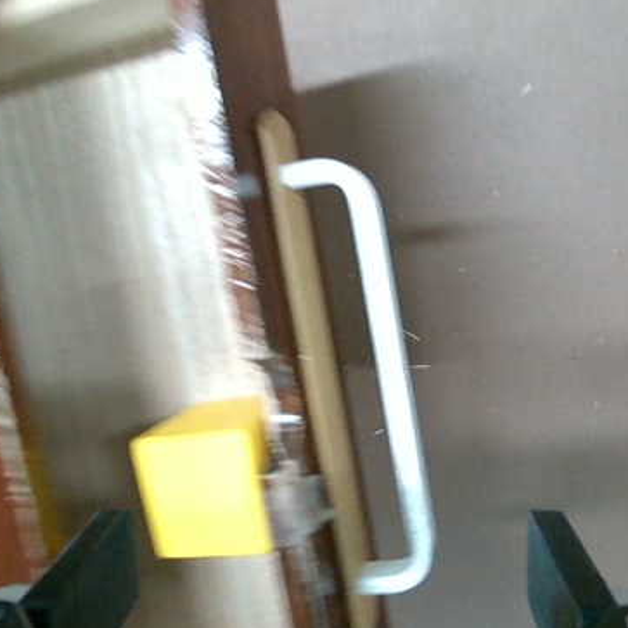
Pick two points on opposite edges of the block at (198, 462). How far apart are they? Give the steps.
Actual span: about 5.9 cm
Opposite edges: (194, 407), (207, 557)
Span in the image = sqrt((207 - 194)^2 + (557 - 407)^2) = 151 px
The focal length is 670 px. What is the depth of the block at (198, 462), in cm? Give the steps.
Distance from the camera = focal length * actual span / span in the image = 670 * 5.9 / 151 = 26.2 cm
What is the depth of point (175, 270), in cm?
27.7
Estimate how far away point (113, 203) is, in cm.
27.4
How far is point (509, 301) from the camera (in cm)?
37.1
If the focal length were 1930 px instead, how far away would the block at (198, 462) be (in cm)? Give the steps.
Distance from the camera = focal length * actual span / span in the image = 1930 * 5.9 / 151 = 75.4 cm
